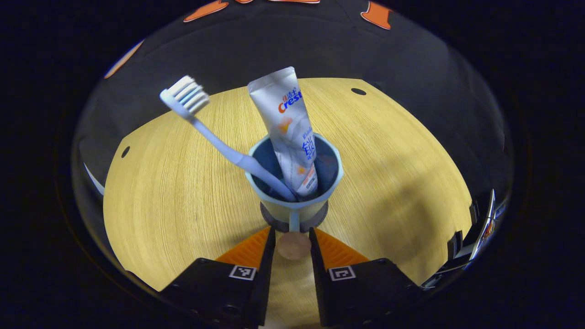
The z-distance from the camera to the wooden desktop near x=173, y=192 is 22.1 cm.
The z-distance from the camera to point x=191, y=180 is 23.9 cm.
The z-distance from the camera to point x=267, y=251 is 9.0 cm.
The z-distance from the camera to point x=178, y=216 is 19.5 cm.
